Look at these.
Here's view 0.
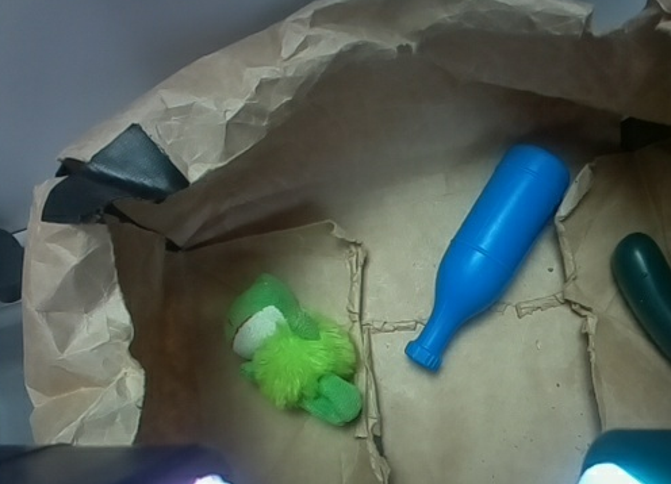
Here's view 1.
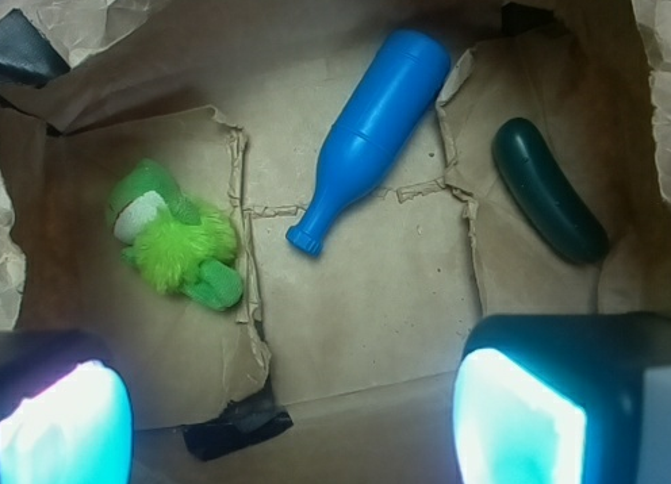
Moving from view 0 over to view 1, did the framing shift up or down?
Down

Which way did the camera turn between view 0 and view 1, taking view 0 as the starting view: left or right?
Right

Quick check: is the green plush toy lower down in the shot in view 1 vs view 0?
No

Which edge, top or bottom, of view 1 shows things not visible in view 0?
Bottom

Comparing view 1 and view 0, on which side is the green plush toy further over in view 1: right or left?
Left

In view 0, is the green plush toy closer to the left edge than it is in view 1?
No

